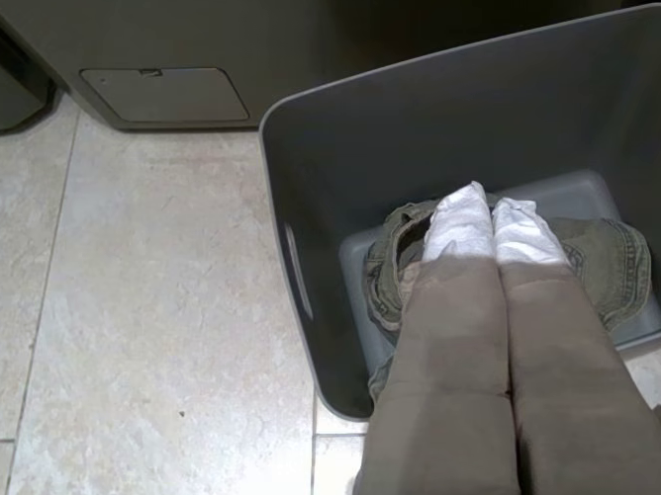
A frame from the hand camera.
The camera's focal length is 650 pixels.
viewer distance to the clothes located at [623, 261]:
67 cm.
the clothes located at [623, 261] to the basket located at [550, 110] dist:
19 cm.
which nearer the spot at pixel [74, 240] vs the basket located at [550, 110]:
The basket located at [550, 110].
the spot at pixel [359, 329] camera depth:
73 cm.
